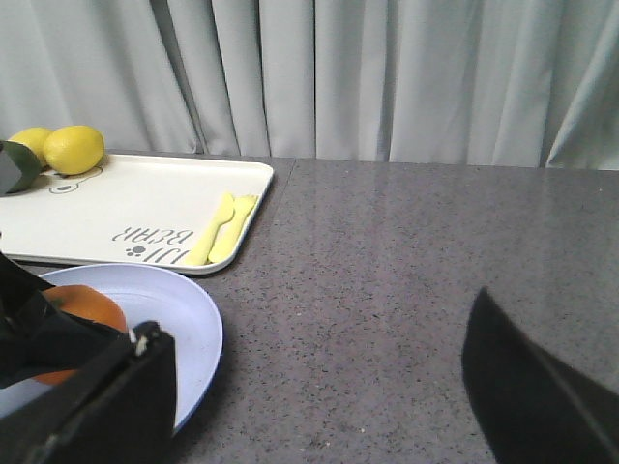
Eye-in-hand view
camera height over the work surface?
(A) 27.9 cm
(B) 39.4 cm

A

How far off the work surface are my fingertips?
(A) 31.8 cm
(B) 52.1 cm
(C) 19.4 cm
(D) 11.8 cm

C

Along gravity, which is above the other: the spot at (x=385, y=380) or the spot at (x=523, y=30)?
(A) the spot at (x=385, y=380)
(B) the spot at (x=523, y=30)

B

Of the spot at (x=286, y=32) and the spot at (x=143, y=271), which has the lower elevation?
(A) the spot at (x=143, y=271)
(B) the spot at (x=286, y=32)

A

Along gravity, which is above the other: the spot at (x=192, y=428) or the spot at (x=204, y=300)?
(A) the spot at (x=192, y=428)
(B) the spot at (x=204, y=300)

B

